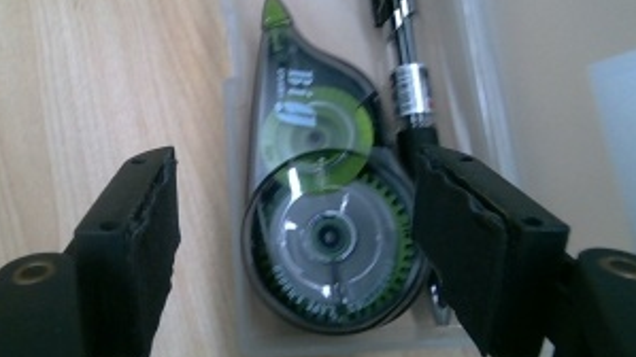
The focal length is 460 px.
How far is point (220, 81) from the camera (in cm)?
15.2
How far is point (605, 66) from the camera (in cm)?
14.7
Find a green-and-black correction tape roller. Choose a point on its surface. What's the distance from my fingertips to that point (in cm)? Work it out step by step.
Where the fingertips would meet: at (293, 173), depth ≈ 11.2 cm
Green-and-black correction tape roller: at (335, 260), depth ≈ 10.4 cm
Ahead = object depth − fingertip depth = 10.4 − 11.2 = -0.8 cm
Right of the fingertips ≈ 0.9 cm
Down from the fingertips ≈ 1.9 cm
Straight-line distance = √(ahead² + right² + down²) = √((-0.8)² + 0.9² + 1.9²) = 2.2 cm
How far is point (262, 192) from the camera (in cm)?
11.4
